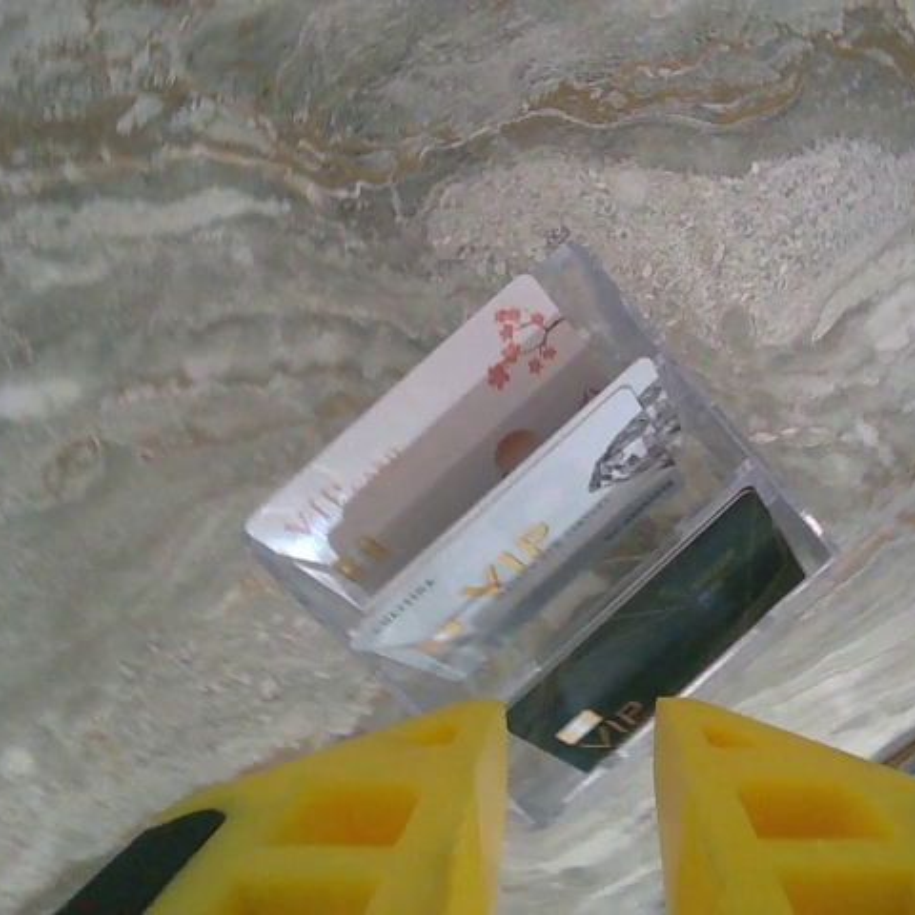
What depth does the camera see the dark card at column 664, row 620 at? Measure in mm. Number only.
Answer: 192
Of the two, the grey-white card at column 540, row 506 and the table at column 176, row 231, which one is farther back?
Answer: table
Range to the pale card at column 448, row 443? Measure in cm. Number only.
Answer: 17.7
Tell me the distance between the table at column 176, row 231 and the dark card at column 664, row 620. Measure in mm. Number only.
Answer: 193
